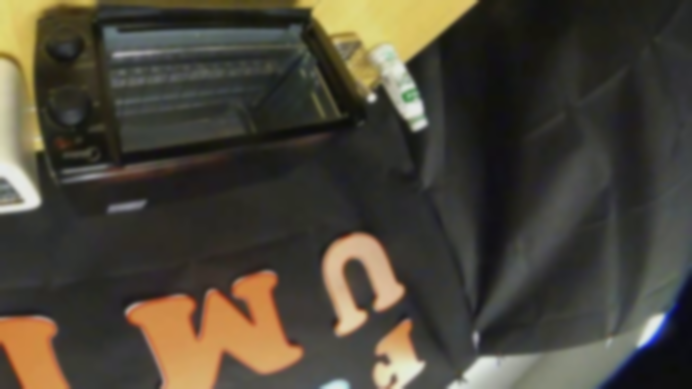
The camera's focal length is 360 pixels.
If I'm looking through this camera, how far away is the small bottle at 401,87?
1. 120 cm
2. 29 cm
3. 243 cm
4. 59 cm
4.

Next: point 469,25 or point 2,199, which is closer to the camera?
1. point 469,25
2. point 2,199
2.

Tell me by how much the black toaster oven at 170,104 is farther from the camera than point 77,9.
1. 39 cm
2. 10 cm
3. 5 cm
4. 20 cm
4.

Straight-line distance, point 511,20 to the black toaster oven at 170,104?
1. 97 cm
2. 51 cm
1.

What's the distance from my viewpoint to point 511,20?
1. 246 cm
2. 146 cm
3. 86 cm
3.

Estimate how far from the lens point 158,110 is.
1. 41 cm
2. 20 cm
1.

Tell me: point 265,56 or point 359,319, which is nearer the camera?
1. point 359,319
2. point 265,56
2.

